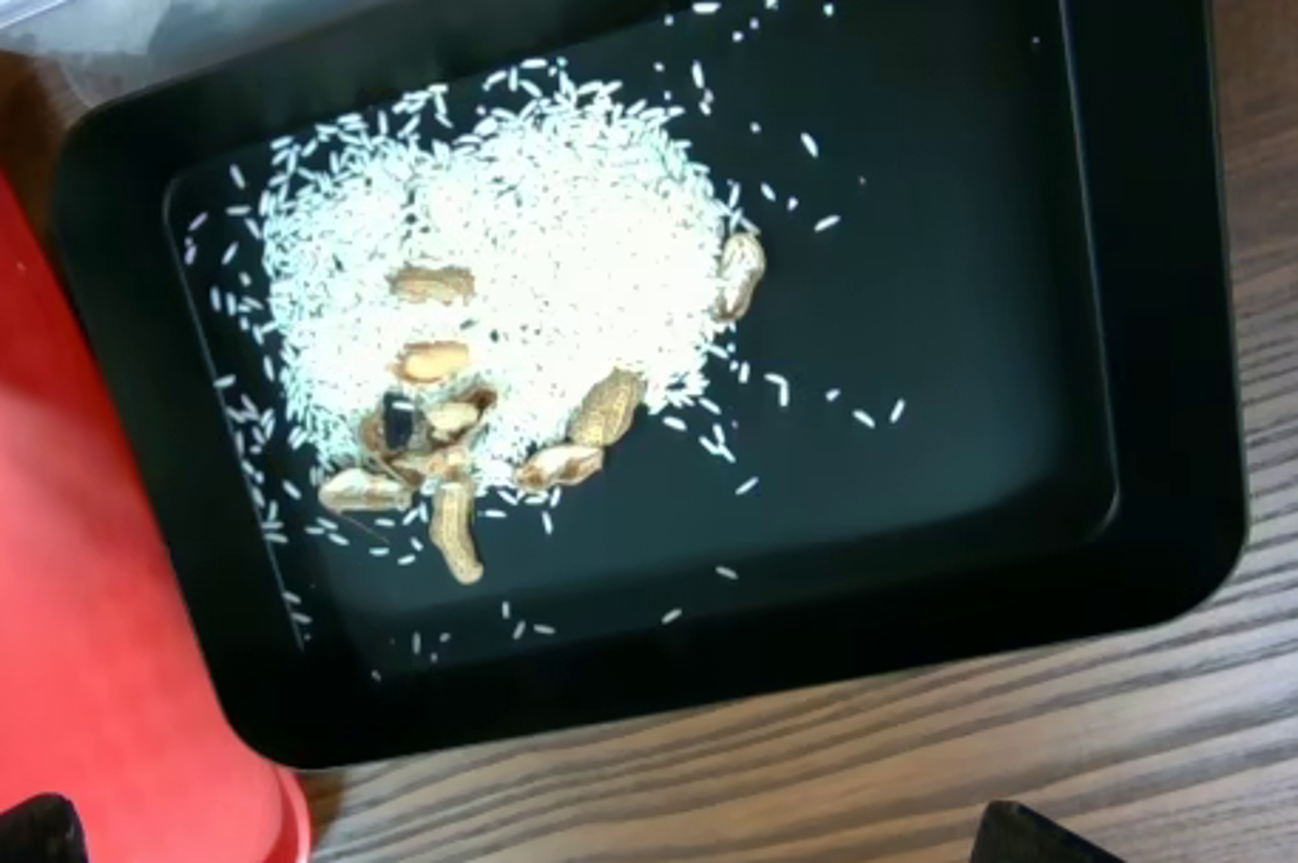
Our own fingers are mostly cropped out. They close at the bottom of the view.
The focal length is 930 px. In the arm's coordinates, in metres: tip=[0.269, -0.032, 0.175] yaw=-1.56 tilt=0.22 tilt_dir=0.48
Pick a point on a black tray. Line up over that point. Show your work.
Black tray: at (1046, 566)
Going straight down, the gripper lands at: (591, 483)
Offset right in the image ≈ 0.129 m
Offset up in the image ≈ -0.019 m
Image right, in the arm's axes = (cos(yaw), sin(yaw)) = (cos(-1.56), sin(-1.56)) = (0.011, -1.000)
Image up, in the arm's axes = (-sin(yaw), cos(yaw)) = (1.000, 0.011)
Move = offset right * image right + offset up * image up = 0.129 * (0.011, -1.000) + (-0.019) * (1.000, 0.011) = (-0.018, -0.129) m
Target = tip + move = (0.269, -0.032) + (-0.018, -0.129) = (0.251, -0.161) m
Length of the move = sqrt((-0.018)^2 + (-0.129)^2) = 0.130 m
Lined up already (within 0.02 m)? 0.130 >= 0.02, so no
